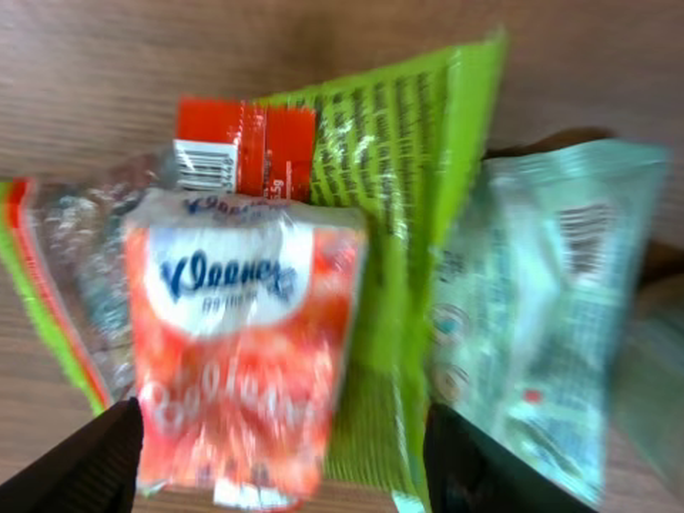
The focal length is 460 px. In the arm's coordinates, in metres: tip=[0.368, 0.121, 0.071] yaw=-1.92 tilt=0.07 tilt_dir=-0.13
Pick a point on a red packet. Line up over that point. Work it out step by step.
Red packet: pixel (244, 141)
Where the gripper would land: (282, 391)
Gap right in the picture ≈ -0.010 m
Gap up in the picture ≈ 0.053 m
Picture right, in the arm's axes = (cos(yaw), sin(yaw)) = (cos(-1.92), sin(-1.92)) = (-0.342, -0.940)
Picture up, in the arm's axes = (-sin(yaw), cos(yaw)) = (0.940, -0.342)
Move = gap right × picture right + gap up × picture up = -0.010 × (-0.342, -0.940) + 0.053 × (0.940, -0.342) = (0.053, -0.009) m
Target = tip + move = (0.368, 0.121) + (0.053, -0.009) = (0.421, 0.112) m
Distance to move = √(0.053² + (-0.009)²) = 0.054 m
Lined up already (within 0.02 m)? 0.054 ≥ 0.02, so no
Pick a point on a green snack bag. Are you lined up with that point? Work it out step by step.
Green snack bag: pixel (402, 113)
Where the gripper would land: (282, 391)
Gap right in the picture ≈ 0.027 m
Gap up in the picture ≈ 0.059 m
Picture right, in the arm's axes = (cos(yaw), sin(yaw)) = (cos(-1.92), sin(-1.92)) = (-0.342, -0.940)
Picture up, in the arm's axes = (-sin(yaw), cos(yaw)) = (0.940, -0.342)
Move = gap right × picture right + gap up × picture up = 0.027 × (-0.342, -0.940) + 0.059 × (0.940, -0.342) = (0.046, -0.046) m
Target = tip + move = (0.368, 0.121) + (0.046, -0.046) = (0.414, 0.075) m
Distance to move = √(0.046² + (-0.046)²) = 0.065 m
Lined up (within 0.02 m)? 0.065 ≥ 0.02, so no
